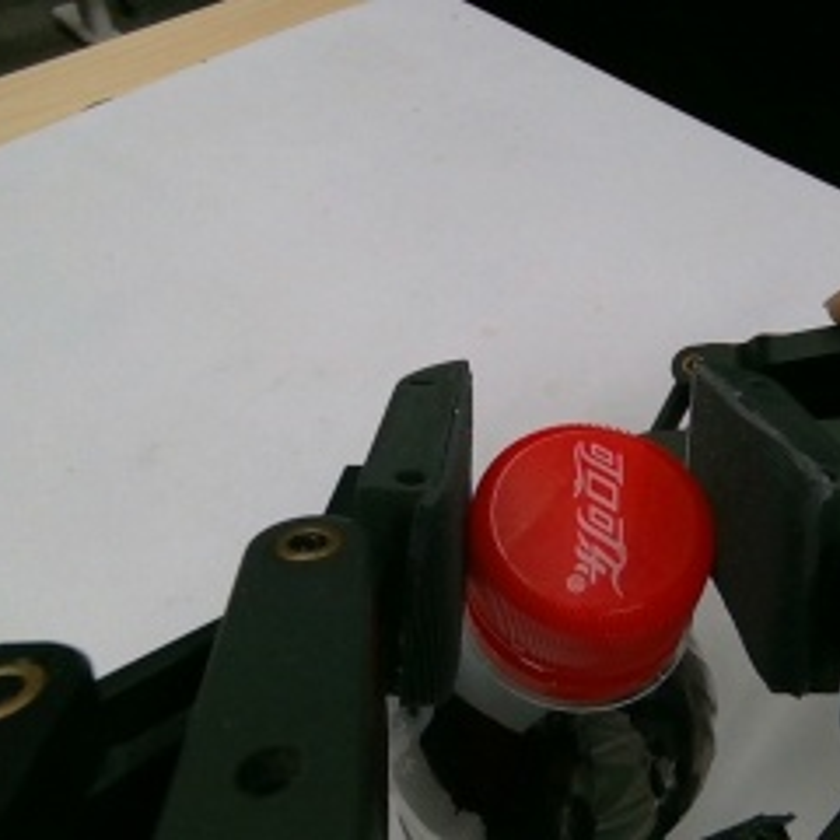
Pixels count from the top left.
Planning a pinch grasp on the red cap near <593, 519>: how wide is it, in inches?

1.1

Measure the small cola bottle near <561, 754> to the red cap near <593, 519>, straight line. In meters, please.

0.052

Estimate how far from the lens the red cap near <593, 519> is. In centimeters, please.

9.3

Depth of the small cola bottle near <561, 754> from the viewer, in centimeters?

12.3

